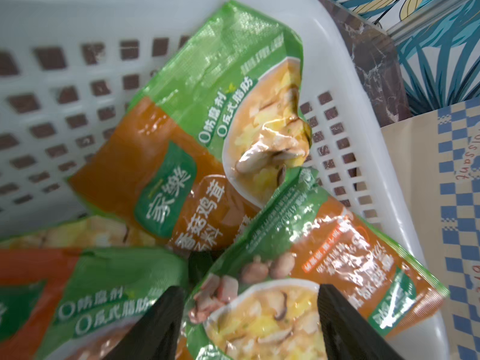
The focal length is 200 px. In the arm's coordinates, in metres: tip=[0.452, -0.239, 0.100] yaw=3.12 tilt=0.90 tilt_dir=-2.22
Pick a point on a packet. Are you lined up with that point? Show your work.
Packet: at (306, 280)
Spot straight below the gripper: (227, 283)
Gap right in the image ≈ 0.042 m
Gap up in the image ≈ -0.001 m
Image right, in the arm's axes = (cos(yaw), sin(yaw)) = (cos(3.12), sin(3.12)) = (-1.000, 0.022)
Image up, in the arm's axes = (-sin(yaw), cos(yaw)) = (-0.022, -1.000)
Move = gap right · image right + gap up · image up = 0.042 · (-1.000, 0.022) + (-0.001) · (-0.022, -1.000) = (-0.042, 0.002) m
New position = tip + move = (0.452, -0.239) + (-0.042, 0.002) = (0.410, -0.237) m
Length of the move = √((-0.042)² + 0.002²) = 0.042 m
Lined up (within 0.02 m)? 0.042 ≥ 0.02, so no
